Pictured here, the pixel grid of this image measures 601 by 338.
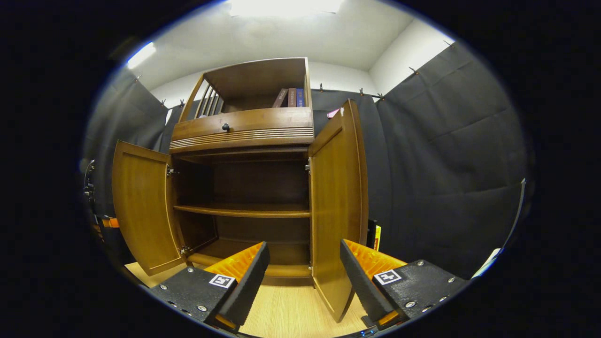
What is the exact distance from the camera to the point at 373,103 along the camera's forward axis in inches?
47.36

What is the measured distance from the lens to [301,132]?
45.7cm

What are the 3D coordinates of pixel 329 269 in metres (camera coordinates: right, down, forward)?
(0.066, 0.267, 0.288)

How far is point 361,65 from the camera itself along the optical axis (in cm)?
194.6

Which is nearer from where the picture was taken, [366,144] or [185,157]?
[185,157]

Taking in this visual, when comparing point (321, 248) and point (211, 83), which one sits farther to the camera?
point (211, 83)

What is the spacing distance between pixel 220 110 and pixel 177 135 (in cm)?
52.5

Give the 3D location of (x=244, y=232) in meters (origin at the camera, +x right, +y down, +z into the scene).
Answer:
(-0.364, 0.431, 0.839)

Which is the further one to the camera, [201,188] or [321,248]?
[201,188]

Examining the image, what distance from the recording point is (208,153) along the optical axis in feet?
1.480

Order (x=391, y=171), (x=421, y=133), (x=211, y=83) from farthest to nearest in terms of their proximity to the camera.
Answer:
(x=391, y=171) > (x=421, y=133) > (x=211, y=83)

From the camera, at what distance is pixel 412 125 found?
843 millimetres

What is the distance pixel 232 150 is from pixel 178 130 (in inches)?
11.81

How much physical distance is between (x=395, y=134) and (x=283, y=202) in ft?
3.500

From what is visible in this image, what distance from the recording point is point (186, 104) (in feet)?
1.640

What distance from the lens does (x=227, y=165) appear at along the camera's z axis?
2.733 feet

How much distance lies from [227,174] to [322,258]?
73.8 centimetres

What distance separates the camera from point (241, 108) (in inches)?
34.66

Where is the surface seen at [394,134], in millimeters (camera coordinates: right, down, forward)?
(772, -357, 1054)

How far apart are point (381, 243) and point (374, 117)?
1.249m

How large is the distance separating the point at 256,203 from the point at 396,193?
3.397 ft

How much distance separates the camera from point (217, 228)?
82.1 centimetres

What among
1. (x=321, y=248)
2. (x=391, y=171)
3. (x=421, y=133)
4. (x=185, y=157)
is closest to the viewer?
(x=321, y=248)
